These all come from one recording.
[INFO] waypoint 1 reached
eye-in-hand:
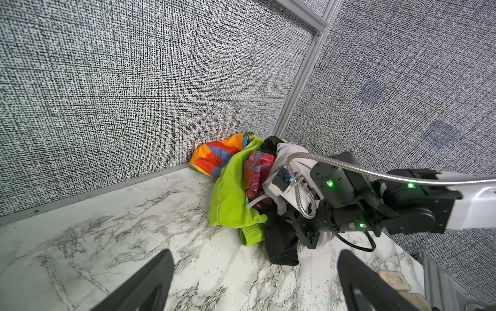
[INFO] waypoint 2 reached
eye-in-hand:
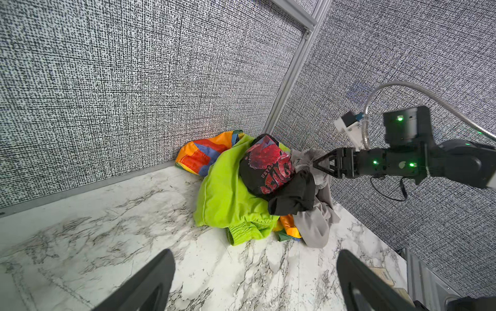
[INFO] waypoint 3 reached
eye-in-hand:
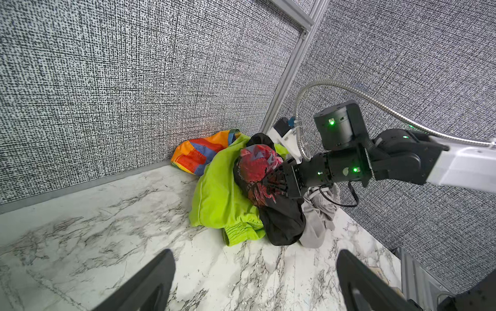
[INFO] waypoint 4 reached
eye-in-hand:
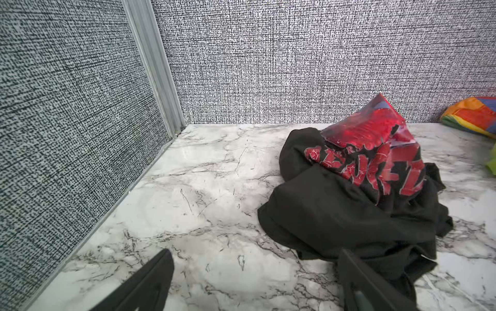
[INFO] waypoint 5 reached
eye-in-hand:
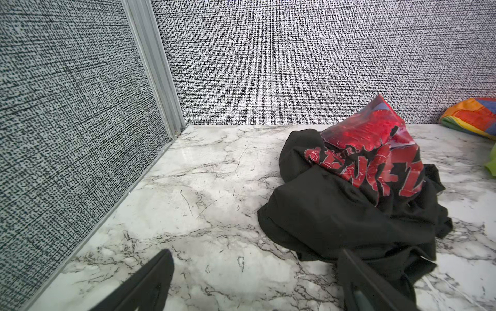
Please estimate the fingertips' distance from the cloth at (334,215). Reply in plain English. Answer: Straight-line range from the fingertips to the cloth at (334,215): 10.7 cm.
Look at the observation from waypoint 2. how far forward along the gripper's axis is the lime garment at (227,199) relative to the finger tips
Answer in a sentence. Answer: The gripper's remaining advance to be level with the lime garment at (227,199) is 26.6 cm.
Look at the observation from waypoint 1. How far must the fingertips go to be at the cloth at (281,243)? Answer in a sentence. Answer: The distance separating the cloth at (281,243) from the fingertips is 33.0 cm.
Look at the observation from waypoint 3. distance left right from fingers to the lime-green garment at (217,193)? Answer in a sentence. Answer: Relative to the jaws, the side-to-side position of the lime-green garment at (217,193) is 8.0 cm to the left.
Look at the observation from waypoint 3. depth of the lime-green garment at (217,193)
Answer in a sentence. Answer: The image puts the lime-green garment at (217,193) at a depth of 40.8 cm.
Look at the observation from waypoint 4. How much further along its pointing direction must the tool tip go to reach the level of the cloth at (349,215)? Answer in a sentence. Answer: Measured along the approach axis, the fingertips are short of the cloth at (349,215) by 6.2 cm.
